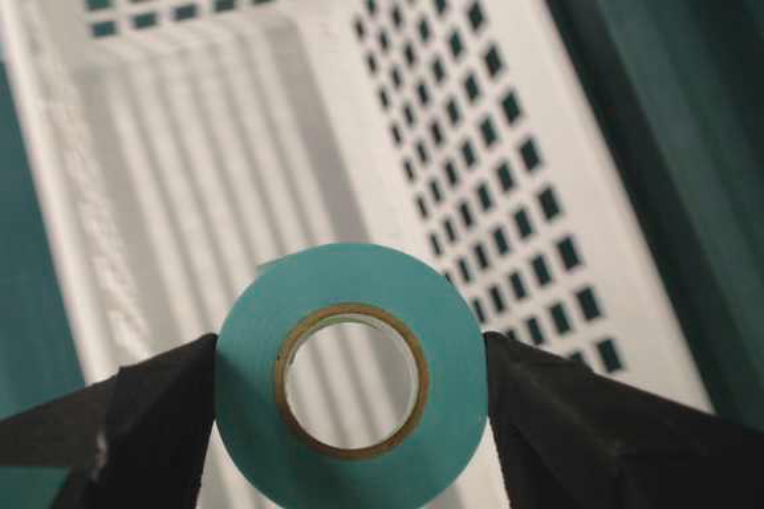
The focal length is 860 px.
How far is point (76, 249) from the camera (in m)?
0.20
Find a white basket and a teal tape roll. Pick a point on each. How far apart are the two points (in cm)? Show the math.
White basket: at (182, 159), depth ≈ 33.6 cm
Teal tape roll: at (353, 489), depth ≈ 14.7 cm
Offset in the image plane ≈ 11.3 cm
Depth offset = 33.6 - 14.7 = 18.9 cm
Total distance = sqrt(offset in the image plane^2 + depth offset^2) = sqrt(11.3^2 + 18.9^2) = 22.0 cm
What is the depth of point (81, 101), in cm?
33.5
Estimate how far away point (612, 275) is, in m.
0.23
